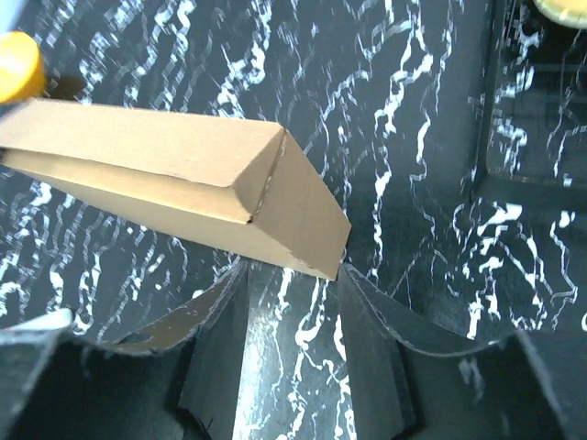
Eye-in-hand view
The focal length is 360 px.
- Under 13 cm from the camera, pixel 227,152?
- No.
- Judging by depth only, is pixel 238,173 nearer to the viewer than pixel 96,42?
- Yes.
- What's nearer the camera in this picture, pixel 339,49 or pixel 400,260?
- Pixel 400,260 is in front.
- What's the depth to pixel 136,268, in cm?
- Its depth is about 44.5 cm.
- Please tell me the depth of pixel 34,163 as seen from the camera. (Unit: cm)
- It's 28.0 cm away.
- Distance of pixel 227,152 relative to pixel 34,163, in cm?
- ~18.4 cm
